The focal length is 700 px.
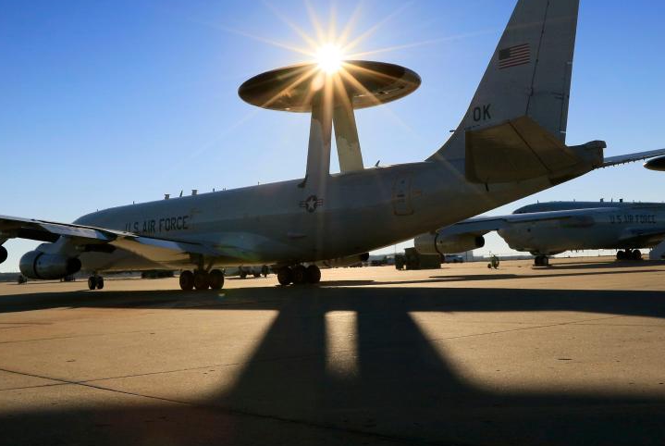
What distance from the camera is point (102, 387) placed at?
5.43 metres

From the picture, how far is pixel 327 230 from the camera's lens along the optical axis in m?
21.0

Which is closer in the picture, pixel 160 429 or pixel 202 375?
pixel 160 429

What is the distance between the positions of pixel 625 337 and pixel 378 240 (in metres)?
13.2

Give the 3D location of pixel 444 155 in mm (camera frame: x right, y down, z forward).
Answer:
(2848, -1716, 18051)

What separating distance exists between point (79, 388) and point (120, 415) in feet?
4.01

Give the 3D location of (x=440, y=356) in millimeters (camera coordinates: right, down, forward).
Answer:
(976, 1209, 6460)

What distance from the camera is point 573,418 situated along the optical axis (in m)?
3.94

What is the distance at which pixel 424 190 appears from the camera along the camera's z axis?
1820 centimetres

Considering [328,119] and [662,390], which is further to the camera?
[328,119]

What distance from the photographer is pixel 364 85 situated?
990 inches

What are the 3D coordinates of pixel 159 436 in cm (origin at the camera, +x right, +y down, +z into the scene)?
(-95, 116, 381)

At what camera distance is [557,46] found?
15825 mm

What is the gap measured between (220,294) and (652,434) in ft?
54.6

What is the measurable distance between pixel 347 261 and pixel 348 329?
61.3 ft

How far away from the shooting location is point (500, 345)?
6928mm

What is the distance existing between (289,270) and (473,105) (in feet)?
32.9

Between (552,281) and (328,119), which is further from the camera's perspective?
(328,119)

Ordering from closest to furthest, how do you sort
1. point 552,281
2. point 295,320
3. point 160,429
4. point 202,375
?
point 160,429, point 202,375, point 295,320, point 552,281

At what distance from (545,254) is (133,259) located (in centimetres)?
3492

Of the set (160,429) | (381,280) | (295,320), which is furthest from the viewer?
(381,280)

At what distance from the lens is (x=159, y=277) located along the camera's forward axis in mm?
63115

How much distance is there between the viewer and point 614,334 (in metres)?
7.39
